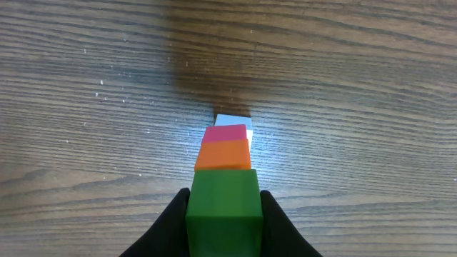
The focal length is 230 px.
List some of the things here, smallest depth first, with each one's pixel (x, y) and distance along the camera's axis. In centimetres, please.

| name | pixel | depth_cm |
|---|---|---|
| orange block | [235, 154] | 11.2 |
| pink block | [231, 132] | 13.8 |
| light blue block | [221, 119] | 17.5 |

